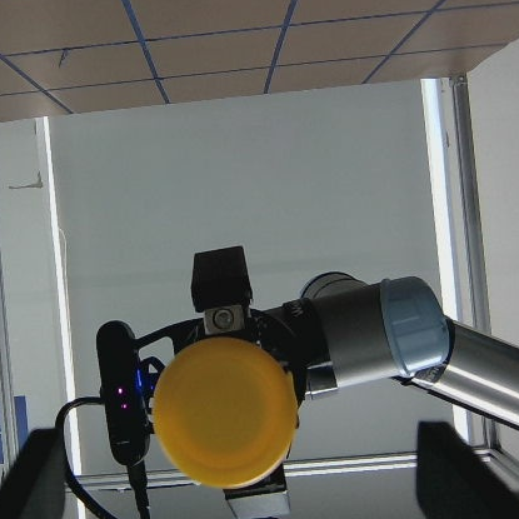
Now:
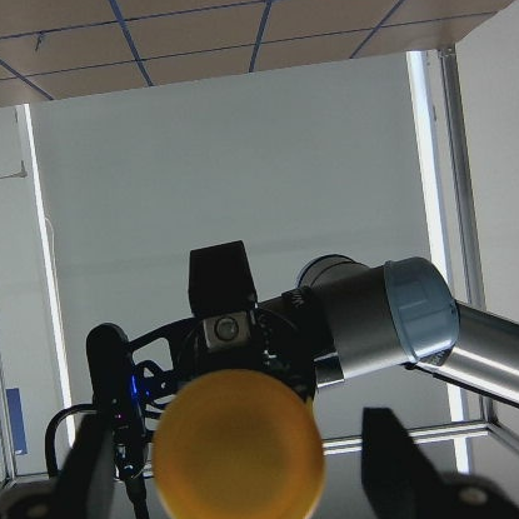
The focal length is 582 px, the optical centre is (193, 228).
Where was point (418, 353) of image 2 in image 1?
[409, 367]
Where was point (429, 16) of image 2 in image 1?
[441, 46]
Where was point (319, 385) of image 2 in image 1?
[312, 392]
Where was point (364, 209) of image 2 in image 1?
[375, 232]
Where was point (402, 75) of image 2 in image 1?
[416, 102]
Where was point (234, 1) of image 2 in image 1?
[251, 26]
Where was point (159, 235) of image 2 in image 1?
[170, 250]
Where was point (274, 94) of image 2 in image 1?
[289, 115]
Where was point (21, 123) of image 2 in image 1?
[40, 135]
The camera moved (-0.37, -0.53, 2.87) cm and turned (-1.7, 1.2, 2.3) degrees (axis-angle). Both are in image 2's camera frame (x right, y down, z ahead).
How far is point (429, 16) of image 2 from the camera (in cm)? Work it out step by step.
Same point in image 1: (441, 46)
Lens distortion: small
Corrected for the turn = (441, 46) rotated by (1.7, -1.2, -2.3) degrees = (421, 19)
Parallax in x = 421 − 429 = -8 px, too small to triangulate
Estimated depth ≈ 113.3 cm
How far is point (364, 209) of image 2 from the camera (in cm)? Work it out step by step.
Same point in image 1: (375, 232)
Lens distortion: small
Corrected for the turn = (375, 232) rotated by (1.7, -1.2, -2.3) degrees = (361, 208)
Parallax in x = 361 − 364 = -3 px, too small to triangulate
Estimated depth ≈ 244.6 cm
